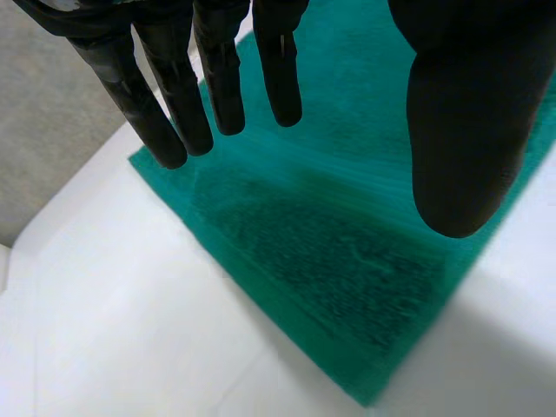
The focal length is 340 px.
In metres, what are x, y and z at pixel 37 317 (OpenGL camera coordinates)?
(-0.239, -0.105, -0.335)

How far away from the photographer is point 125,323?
24.8cm

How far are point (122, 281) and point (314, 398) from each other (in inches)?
7.89

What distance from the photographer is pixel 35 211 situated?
576 mm

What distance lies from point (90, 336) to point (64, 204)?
326 mm

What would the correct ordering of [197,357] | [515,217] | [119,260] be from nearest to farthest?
[515,217], [197,357], [119,260]

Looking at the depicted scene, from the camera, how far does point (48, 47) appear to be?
50.6cm

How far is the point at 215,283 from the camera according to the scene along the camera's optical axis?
222mm

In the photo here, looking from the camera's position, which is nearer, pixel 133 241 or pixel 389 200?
pixel 389 200

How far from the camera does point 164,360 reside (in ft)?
0.680

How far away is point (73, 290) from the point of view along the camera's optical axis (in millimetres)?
326

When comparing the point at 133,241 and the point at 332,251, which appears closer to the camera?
the point at 332,251

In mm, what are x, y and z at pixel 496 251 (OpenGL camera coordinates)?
(90, -17, -139)

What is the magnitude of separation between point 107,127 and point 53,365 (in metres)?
0.437

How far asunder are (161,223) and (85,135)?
0.378m

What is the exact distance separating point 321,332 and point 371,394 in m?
0.036

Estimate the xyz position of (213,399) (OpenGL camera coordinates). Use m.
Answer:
(-0.034, -0.098, -0.176)

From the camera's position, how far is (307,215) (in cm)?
21.1

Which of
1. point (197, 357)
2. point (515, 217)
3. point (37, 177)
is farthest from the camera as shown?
point (37, 177)

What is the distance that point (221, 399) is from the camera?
0.174 metres

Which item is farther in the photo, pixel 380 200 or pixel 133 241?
pixel 133 241

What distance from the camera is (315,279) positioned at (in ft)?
0.597

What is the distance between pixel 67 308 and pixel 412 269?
0.997 ft
